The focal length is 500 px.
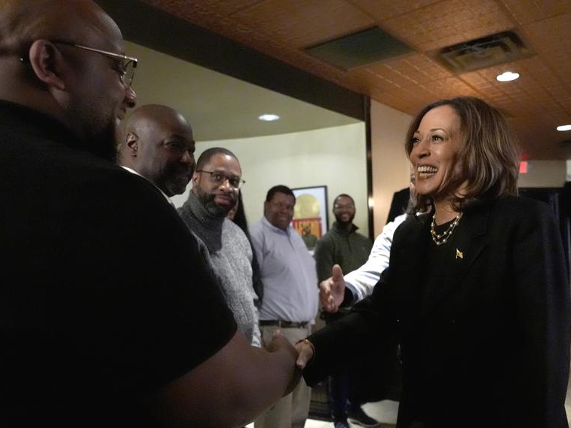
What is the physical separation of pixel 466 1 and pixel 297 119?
2193mm

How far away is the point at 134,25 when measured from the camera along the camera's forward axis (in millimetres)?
2832

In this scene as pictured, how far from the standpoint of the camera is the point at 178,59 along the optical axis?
3146 mm

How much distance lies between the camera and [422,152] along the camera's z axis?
154 cm

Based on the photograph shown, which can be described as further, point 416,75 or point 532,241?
point 416,75

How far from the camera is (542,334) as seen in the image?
121 centimetres

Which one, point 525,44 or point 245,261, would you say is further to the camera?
point 525,44

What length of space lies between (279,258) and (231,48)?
1514 millimetres

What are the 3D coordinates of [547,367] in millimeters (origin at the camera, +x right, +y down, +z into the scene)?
(628, 368, 1203)

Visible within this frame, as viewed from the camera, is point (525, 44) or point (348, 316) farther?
point (525, 44)

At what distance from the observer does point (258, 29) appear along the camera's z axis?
3330 mm

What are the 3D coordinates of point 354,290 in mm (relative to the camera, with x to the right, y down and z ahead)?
(251, 277, 1806)

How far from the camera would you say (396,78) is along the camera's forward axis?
452 cm

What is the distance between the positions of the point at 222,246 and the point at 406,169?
3.97 meters

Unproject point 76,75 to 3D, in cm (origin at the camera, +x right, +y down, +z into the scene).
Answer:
(-35, -23, 82)

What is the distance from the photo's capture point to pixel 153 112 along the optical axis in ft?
6.34

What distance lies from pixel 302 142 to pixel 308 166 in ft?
0.96

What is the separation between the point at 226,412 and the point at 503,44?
12.6ft

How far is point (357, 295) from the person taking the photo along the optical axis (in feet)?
5.97

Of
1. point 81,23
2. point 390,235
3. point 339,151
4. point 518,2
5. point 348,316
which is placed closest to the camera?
point 81,23

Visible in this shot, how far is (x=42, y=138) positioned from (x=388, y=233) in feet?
5.98

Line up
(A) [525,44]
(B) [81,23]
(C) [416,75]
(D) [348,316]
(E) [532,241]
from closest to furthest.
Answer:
(B) [81,23]
(E) [532,241]
(D) [348,316]
(A) [525,44]
(C) [416,75]

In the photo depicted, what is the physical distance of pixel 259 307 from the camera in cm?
311
